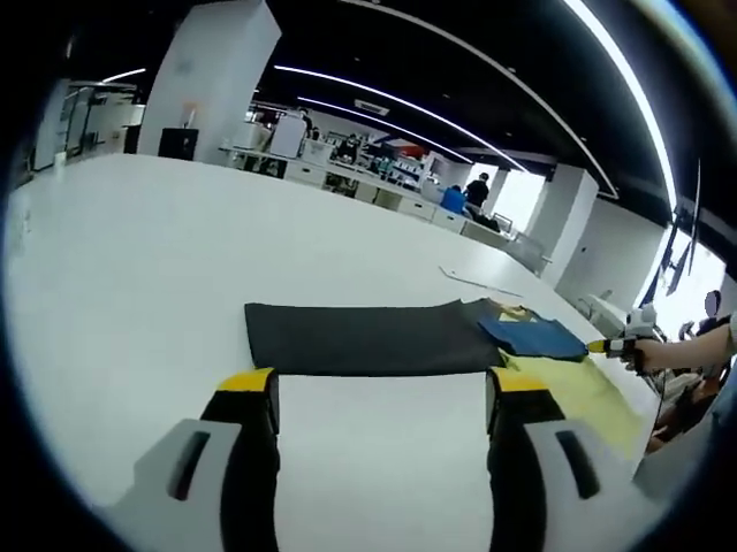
The dark grey template mat at [369, 337] is how far from the camera? [mm] No need to be exact. Answer in JSON.

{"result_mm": 254}

how far behind the garment at [534, 338], depth-wise, is pixel [498, 278]? [mm] No need to be exact. Answer in JSON.

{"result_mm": 307}

How far does the camera sit from pixel [541, 178]? [mm] No need to be exact. Answer in JSON.

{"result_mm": 4349}

